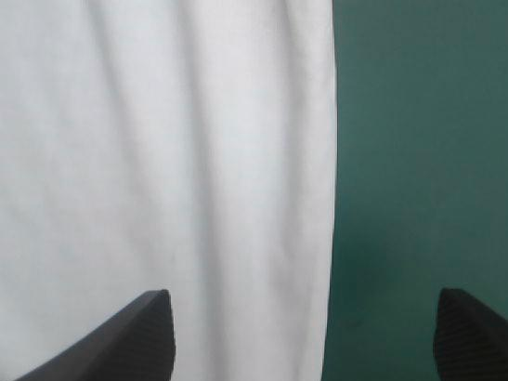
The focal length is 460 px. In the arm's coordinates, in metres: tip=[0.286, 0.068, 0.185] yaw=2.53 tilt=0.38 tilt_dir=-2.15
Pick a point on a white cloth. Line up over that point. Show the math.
White cloth: pixel (168, 127)
Where the gripper would land: (300, 270)
Error right in the image ≈ -0.063 m
Error up in the image ≈ 0.068 m
Image right, in the arm's axes = (cos(yaw), sin(yaw)) = (cos(2.53), sin(2.53)) = (-0.819, 0.574)
Image up, in the arm's axes = (-sin(yaw), cos(yaw)) = (-0.574, -0.819)
Move = error right · image right + error up · image up = -0.063 · (-0.819, 0.574) + 0.068 · (-0.574, -0.819) = (0.013, -0.092) m
Target = tip + move = (0.286, 0.068) + (0.013, -0.092) = (0.299, -0.024) m
Distance to move = √(0.013² + (-0.092)²) = 0.093 m
Lined up already (within 0.02 m)? 0.093 ≥ 0.02, so no
